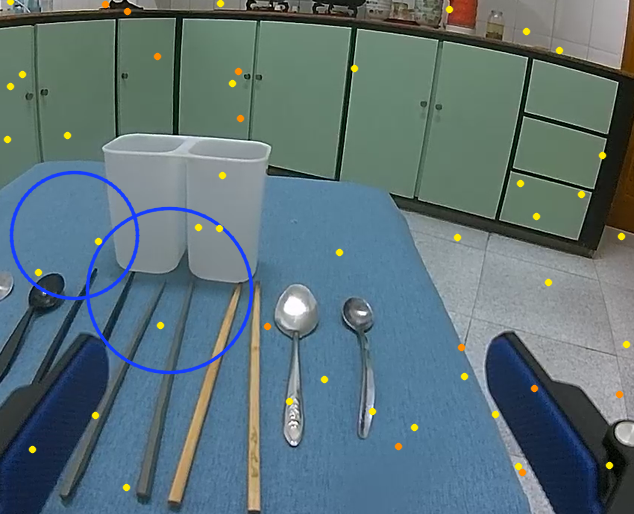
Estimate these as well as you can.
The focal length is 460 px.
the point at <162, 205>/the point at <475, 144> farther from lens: The point at <475, 144>.
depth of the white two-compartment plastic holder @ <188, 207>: 1.3 ft.
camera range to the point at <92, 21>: 5.0 ft.
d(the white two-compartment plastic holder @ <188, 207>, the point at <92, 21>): 5.5 ft.
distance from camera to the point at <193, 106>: 7.2 ft.
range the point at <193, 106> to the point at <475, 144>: 4.6 ft.
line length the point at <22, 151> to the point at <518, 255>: 6.5 ft.
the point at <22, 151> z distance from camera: 4.8 ft.
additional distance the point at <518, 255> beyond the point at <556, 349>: 1.7 ft.
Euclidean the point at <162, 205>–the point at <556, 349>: 3.9 ft.
